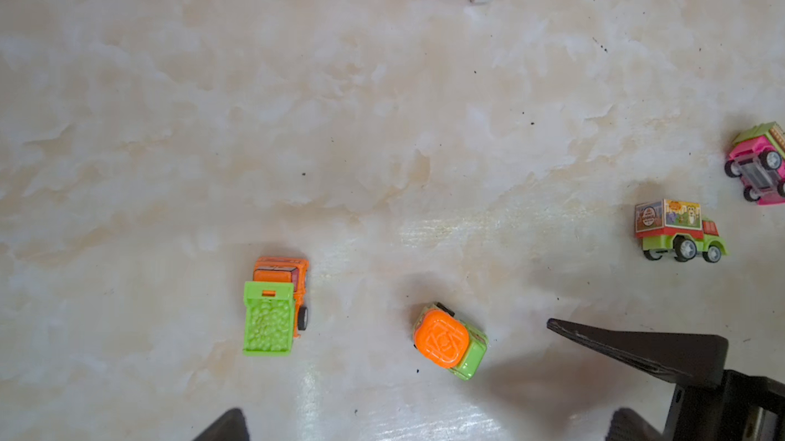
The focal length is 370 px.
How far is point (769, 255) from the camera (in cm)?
28.4
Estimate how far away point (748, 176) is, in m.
0.272
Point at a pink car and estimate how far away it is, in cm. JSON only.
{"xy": [762, 159], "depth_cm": 25.7}
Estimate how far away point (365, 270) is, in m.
0.238
